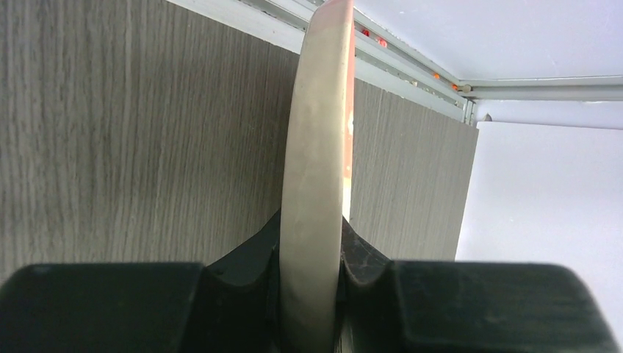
Question: does the large pink-and-cream plate at pixel (x=317, y=147) sit closer to the lens than pixel (x=56, y=220) does
(Y/N)
Answer: Y.

Question: does pixel (x=150, y=147) sit closer to the lens than pixel (x=373, y=166) does
(Y/N)
Answer: Y.

Question: does pixel (x=427, y=95) sit closer to the lens than pixel (x=333, y=203) does
(Y/N)
Answer: N.

Question: does pixel (x=507, y=320) sit closer to the lens than pixel (x=171, y=132) does
(Y/N)
Answer: Y.

